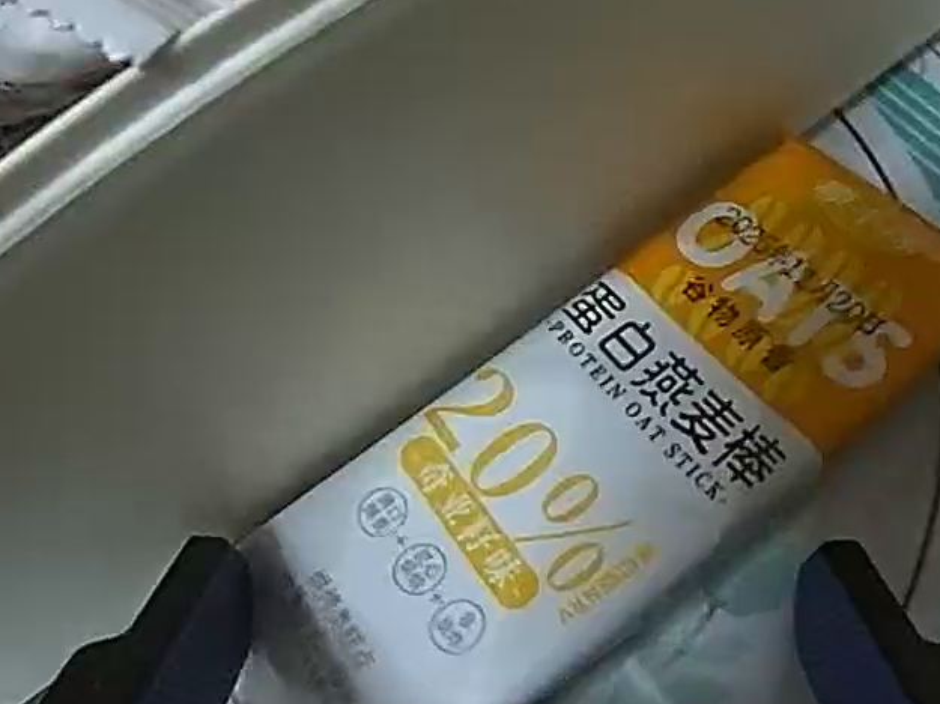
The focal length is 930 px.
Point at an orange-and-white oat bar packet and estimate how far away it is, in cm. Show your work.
Location: (639, 443)
Edges: (490, 363), (671, 590)
Size in pixels = sqrt((671 - 490)^2 + (590 - 363)^2) = 290 px
Physical size ≈ 3.5 cm
Depth = focal length * physical size / size in pixels = 930 * 3.5 / 290 = 11.2 cm
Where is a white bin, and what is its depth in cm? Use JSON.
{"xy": [369, 140], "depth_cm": 7.7}
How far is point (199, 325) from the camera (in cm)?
8.0
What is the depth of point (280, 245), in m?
0.079
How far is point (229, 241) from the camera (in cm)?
7.4
